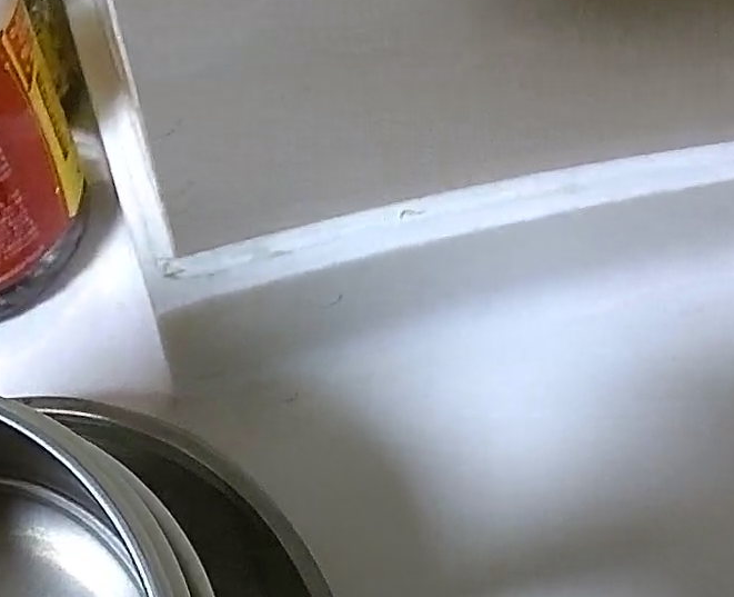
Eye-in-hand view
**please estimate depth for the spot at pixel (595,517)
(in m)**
0.275

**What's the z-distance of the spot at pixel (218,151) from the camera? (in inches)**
9.2

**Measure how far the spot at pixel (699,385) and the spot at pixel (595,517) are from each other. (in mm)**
76

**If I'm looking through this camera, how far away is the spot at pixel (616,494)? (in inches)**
11.1

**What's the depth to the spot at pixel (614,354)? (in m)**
0.317

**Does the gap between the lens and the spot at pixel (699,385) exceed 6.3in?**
Yes.

